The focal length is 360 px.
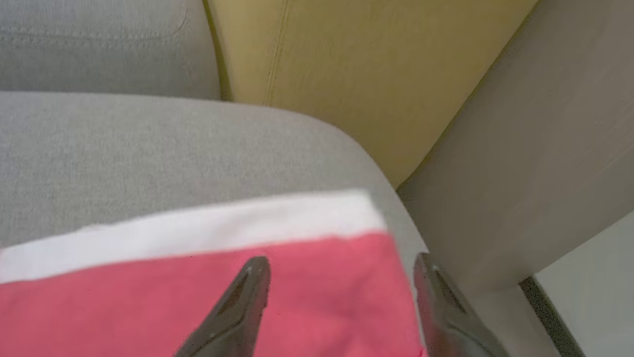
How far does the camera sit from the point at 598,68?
0.374 meters

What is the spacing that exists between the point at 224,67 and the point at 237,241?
331 mm

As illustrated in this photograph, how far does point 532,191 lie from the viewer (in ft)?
1.453

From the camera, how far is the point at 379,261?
0.759ft

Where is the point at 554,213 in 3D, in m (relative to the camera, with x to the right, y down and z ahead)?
(0.297, 0.043, 0.436)

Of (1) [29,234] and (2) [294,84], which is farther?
(2) [294,84]

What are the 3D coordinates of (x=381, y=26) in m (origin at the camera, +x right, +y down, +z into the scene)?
(0.063, -0.146, 0.374)

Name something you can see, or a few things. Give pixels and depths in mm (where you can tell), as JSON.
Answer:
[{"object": "yellow cushion", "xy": [365, 39], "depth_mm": 381}, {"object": "grey seat cushion", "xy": [12, 149], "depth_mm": 219}, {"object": "white band", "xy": [173, 232]}, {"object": "garment", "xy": [86, 355], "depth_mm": 149}]

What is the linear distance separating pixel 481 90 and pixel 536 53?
0.082 meters

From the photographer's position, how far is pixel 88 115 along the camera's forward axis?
262mm

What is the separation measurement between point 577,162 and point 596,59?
0.106 meters

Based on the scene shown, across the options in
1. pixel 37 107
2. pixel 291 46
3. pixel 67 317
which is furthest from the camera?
pixel 291 46

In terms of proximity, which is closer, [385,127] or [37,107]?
[37,107]

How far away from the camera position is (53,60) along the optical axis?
351 mm

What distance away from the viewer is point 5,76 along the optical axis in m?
0.339

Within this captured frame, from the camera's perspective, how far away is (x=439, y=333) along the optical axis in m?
0.077

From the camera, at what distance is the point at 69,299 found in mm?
164

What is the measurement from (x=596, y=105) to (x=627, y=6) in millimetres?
92
